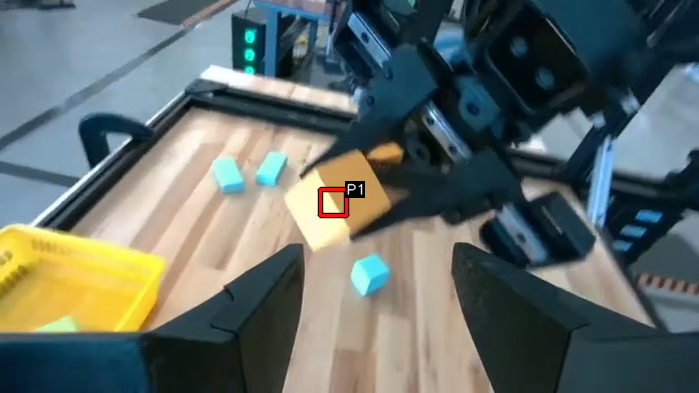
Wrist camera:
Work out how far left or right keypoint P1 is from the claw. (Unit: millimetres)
left by 17

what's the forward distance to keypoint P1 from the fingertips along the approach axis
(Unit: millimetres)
36

